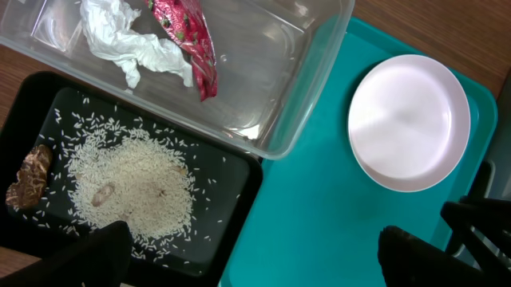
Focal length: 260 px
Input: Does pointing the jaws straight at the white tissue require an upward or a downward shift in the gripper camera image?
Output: up
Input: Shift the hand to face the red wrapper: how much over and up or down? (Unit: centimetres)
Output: 8.6 cm to the left, 7.7 cm up
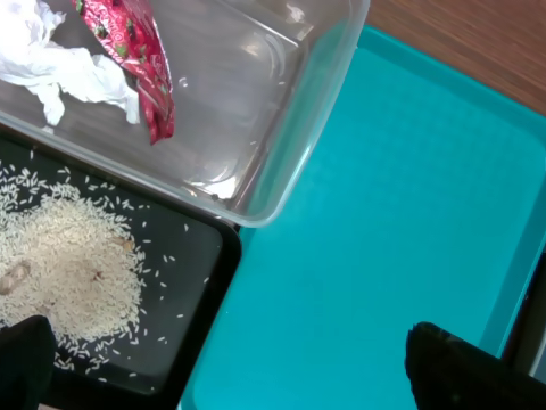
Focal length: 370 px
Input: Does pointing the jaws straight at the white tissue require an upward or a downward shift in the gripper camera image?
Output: up
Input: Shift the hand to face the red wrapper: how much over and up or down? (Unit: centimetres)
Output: 8.8 cm to the left, 7.7 cm up
